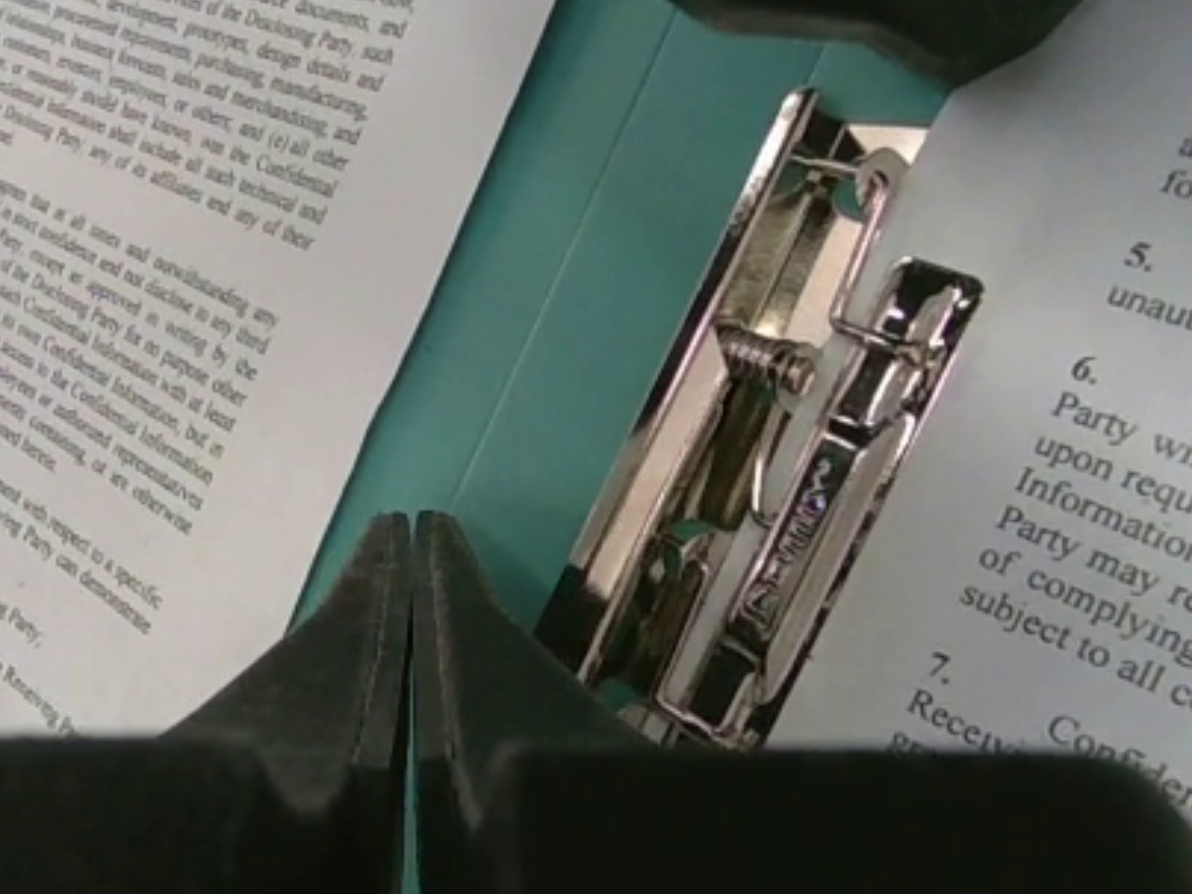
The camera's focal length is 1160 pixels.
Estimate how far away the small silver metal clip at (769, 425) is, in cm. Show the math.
True span ≈ 2.9 cm
Opposite edges: (662, 375), (892, 482)
Span in pixels = √((892 − 662)² + (482 − 375)²) = 254 px
Distance = focal length × true span / span in pixels = 1160 × 2.9 / 254 = 13.2 cm
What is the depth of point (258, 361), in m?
0.18
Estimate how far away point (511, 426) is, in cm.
15.6
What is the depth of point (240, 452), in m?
0.18
